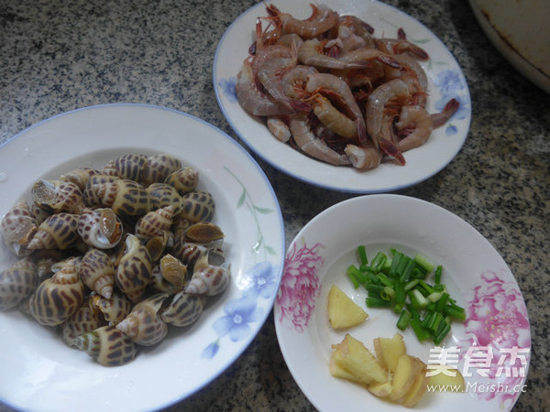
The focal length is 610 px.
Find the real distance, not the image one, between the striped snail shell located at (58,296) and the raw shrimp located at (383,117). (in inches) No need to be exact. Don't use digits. Twelve inches.
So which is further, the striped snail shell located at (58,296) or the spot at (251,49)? The spot at (251,49).
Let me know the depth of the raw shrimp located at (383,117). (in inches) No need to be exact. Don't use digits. Twenty-one inches.
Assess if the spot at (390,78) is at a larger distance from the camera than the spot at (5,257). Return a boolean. True
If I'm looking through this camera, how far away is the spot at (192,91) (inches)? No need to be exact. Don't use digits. Twenty-two inches.
